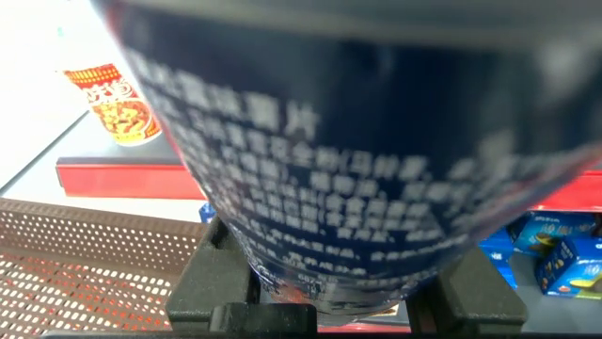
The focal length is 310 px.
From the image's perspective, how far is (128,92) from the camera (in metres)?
0.340

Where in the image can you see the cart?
(85, 254)
